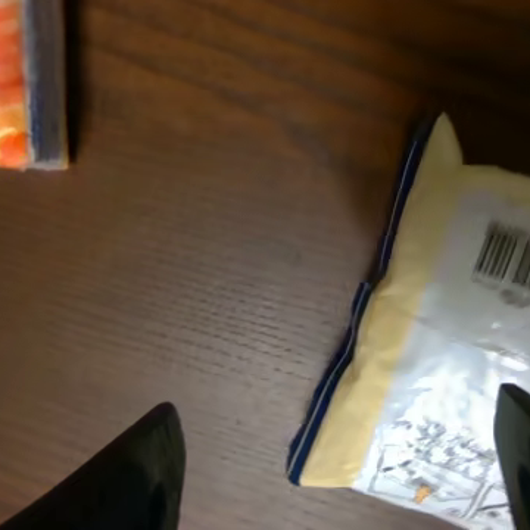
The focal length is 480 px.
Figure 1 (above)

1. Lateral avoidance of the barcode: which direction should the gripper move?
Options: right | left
left
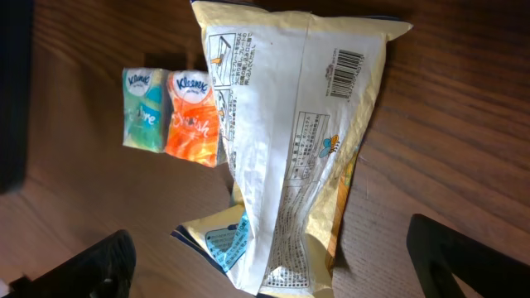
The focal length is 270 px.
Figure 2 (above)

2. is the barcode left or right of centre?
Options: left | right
right
